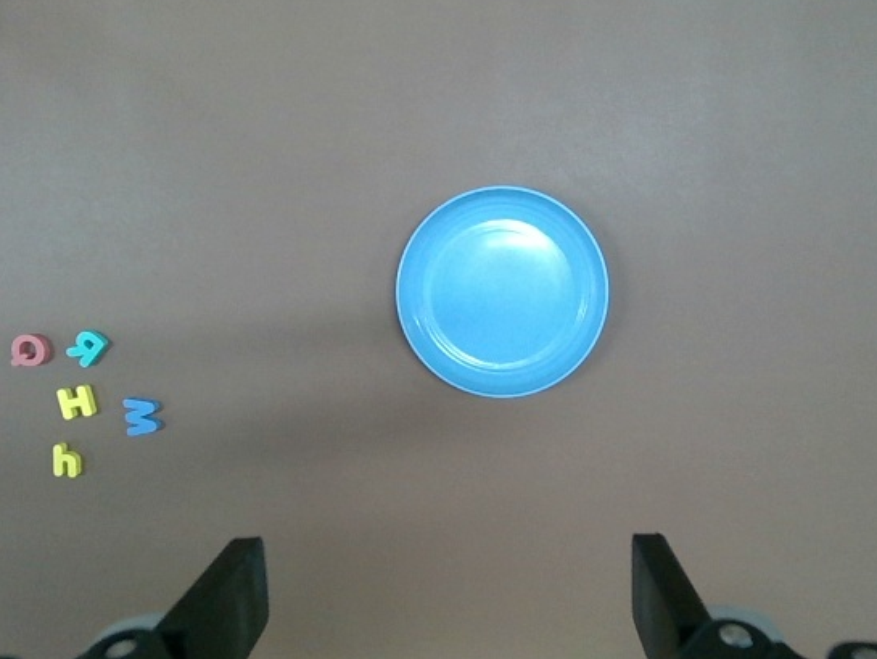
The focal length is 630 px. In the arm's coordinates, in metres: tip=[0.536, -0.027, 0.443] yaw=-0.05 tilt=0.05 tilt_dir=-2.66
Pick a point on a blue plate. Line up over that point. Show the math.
Blue plate: pixel (502, 290)
Where the gripper would land: (494, 314)
Offset right in the image ≈ 0.008 m
Offset up in the image ≈ 0.022 m
Image right, in the arm's axes = (cos(yaw), sin(yaw)) = (cos(-0.05), sin(-0.05)) = (0.999, -0.050)
Image up, in the arm's axes = (-sin(yaw), cos(yaw)) = (0.050, 0.999)
Move = offset right × image right + offset up × image up = 0.008 × (0.999, -0.050) + 0.022 × (0.050, 0.999) = (0.009, 0.022) m
Goal = tip + move = (0.536, -0.027) + (0.009, 0.022) = (0.545, -0.005) m
Distance to move = √(0.009² + 0.022²) = 0.024 m
Lined up before moving (within 0.02 m)? 0.024 ≥ 0.02, so no
